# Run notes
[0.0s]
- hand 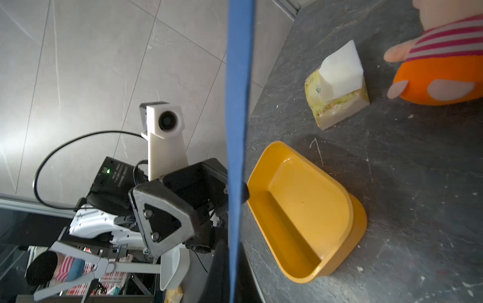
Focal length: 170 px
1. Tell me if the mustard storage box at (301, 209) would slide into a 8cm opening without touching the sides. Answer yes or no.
No.
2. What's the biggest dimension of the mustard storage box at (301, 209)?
Roughly 24.9cm.
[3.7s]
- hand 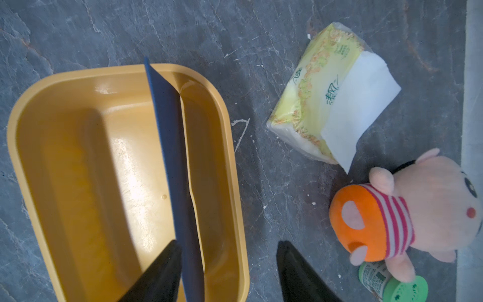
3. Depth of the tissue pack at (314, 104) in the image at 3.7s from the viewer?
Around 18.2cm.
